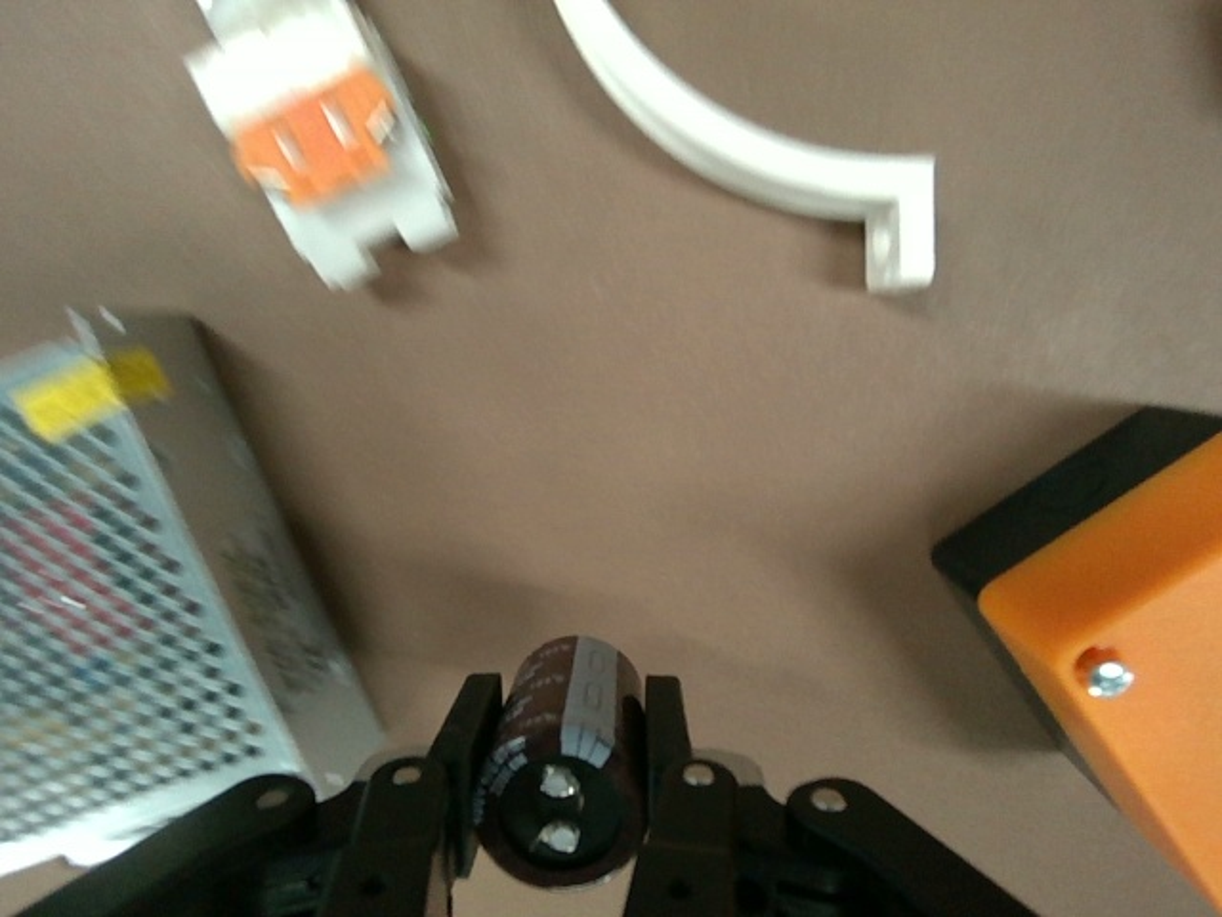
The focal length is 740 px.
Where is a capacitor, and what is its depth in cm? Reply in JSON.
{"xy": [562, 782], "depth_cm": 12.4}
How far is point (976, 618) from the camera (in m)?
0.19
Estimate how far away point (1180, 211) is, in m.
0.18
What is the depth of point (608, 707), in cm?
13.6
